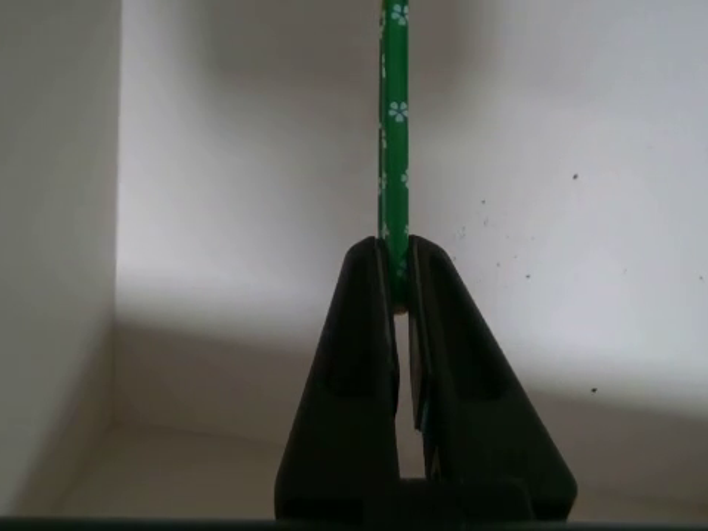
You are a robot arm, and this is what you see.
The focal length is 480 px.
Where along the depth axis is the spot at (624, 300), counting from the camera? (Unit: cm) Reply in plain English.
The distance from the camera to the spot at (624, 300) is 20.8 centimetres.
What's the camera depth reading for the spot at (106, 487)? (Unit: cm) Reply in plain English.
The spot at (106, 487) has a depth from the camera of 20.0 centimetres.
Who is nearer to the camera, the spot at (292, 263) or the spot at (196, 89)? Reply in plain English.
The nearer to the camera, of the spot at (292, 263) and the spot at (196, 89), is the spot at (196, 89).
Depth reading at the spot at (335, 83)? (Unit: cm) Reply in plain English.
From the lens, the spot at (335, 83) is about 17.4 centimetres away.
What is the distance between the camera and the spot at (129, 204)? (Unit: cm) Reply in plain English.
Seen from the camera, the spot at (129, 204) lies at a depth of 19.1 centimetres.
